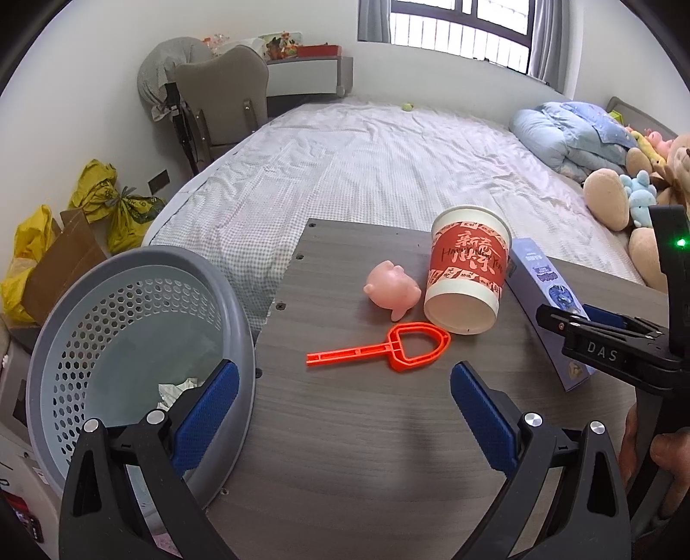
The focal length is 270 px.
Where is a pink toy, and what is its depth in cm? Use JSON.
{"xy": [390, 293], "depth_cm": 17.6}
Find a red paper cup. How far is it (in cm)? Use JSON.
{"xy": [468, 276], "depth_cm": 15.6}
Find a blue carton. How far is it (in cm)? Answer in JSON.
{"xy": [548, 293], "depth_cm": 17.6}
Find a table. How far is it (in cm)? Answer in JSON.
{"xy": [367, 431], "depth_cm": 14.6}
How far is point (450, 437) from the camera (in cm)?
14.1
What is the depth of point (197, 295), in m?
0.235
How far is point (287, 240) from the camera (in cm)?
39.7
